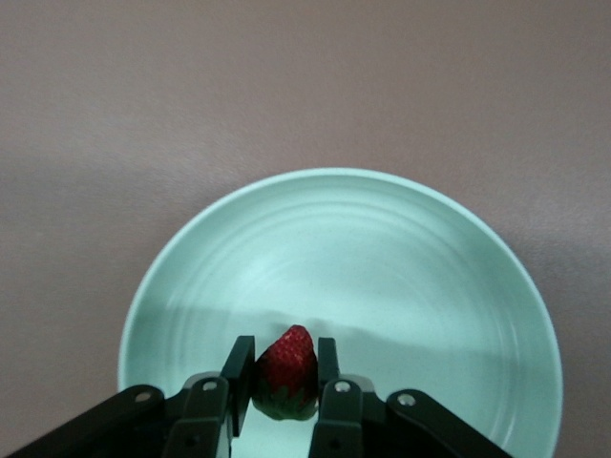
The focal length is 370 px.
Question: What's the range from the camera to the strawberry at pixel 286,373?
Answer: 0.139m

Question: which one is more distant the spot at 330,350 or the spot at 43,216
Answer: the spot at 43,216

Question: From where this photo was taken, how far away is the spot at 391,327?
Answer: 0.185m

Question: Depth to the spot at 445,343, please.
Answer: 0.183m

